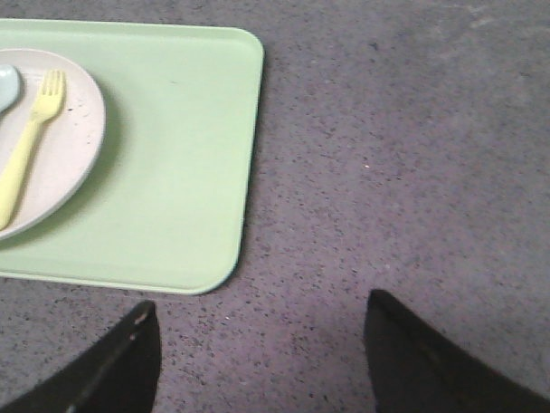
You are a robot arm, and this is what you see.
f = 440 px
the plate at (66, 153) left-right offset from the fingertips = Left by 16.7 centimetres
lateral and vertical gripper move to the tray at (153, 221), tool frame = Left by 8.6 centimetres; down by 6.2 centimetres
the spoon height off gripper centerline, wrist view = Up by 3.0 centimetres
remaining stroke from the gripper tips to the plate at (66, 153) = 27.1 centimetres
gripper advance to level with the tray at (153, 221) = 22.4 centimetres
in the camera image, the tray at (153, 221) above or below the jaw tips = Above
